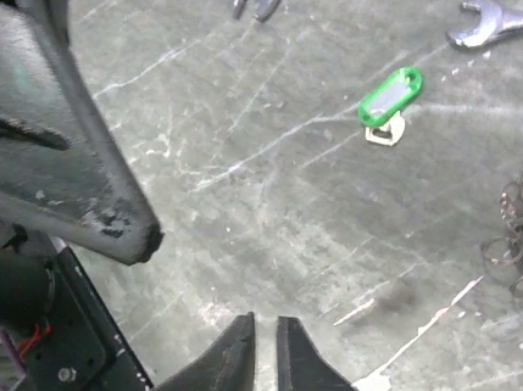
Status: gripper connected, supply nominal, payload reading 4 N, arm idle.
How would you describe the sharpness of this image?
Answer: Somewhat soft and grainy.
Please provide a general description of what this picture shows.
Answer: The picture shows a green key tag, part of a metal wrench, some tangled wire and the tips of another tool on a grey surface, with dark robotic gripper parts in the foreground.
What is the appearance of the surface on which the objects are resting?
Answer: The surface is dark grey with pale, marble-like veins and scuffs.
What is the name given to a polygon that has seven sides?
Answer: A heptagon.
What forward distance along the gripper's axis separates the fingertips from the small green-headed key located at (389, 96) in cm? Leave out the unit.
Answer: 23
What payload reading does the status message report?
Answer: The reported payload reading is 4 N.
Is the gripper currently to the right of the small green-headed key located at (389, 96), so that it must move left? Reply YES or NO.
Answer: NO.
